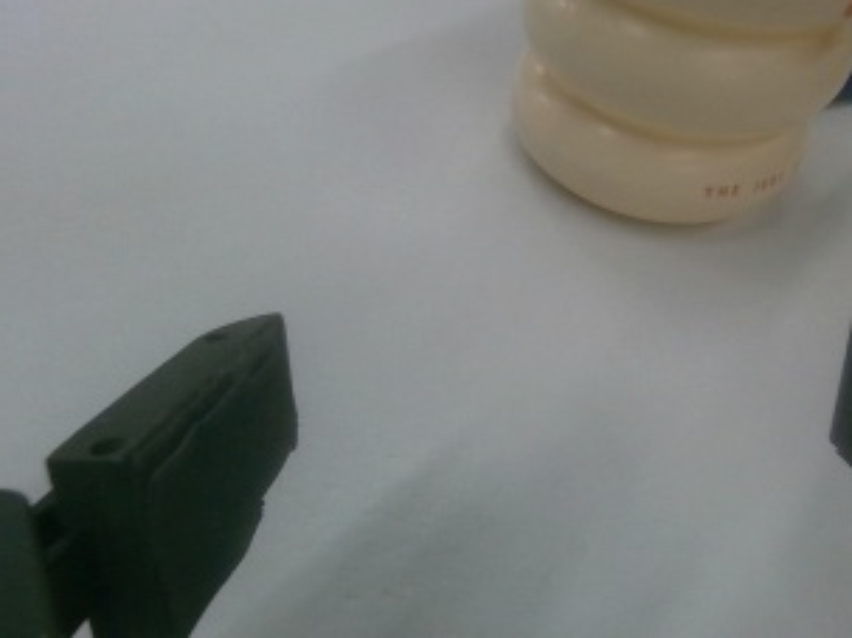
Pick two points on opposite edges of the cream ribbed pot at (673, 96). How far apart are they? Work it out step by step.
Actual size ≈ 9.6 cm
Opposite edges: (515, 94), (836, 94)
Size in the image = 836 - 515 = 321 px
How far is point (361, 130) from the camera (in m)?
0.221
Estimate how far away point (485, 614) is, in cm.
12.3
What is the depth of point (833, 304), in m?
0.190
